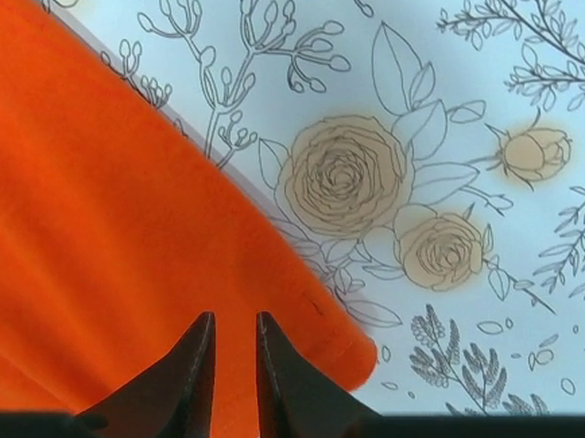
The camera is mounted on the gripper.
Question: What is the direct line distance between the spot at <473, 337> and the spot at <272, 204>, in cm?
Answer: Around 8 cm.

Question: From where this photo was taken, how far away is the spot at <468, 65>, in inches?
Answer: Around 6 in.

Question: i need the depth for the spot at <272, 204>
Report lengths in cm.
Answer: Around 17 cm.

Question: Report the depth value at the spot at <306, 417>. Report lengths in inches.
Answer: Around 3 in.

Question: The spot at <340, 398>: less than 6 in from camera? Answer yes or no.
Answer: Yes.

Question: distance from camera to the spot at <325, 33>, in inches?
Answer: Around 6 in.

